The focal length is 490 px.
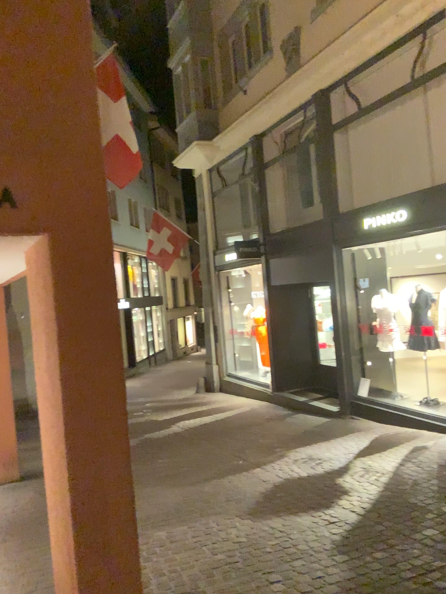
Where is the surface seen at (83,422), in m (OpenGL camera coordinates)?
(-0.62, -0.59, -2.22)

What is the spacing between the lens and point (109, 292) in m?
2.32

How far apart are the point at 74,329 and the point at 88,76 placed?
3.88 ft

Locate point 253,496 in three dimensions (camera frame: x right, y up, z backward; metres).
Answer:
(0.30, -1.97, -4.73)

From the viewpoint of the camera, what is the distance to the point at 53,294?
2.29 metres

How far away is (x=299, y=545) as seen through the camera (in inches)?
143

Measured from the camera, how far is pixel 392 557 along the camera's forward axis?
3.35 metres

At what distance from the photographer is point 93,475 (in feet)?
7.31

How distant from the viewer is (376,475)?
16.1ft

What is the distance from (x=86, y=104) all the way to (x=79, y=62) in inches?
7.5

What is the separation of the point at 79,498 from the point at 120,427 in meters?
0.35

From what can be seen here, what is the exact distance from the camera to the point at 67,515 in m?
2.25

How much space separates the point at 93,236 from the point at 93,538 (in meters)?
1.37

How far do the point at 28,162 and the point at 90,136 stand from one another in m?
0.31

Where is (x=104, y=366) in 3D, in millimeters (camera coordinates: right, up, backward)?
(-542, -352, -2283)

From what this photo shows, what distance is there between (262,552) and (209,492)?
4.86ft

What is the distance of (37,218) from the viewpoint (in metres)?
2.18

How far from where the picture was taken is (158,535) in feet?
13.4
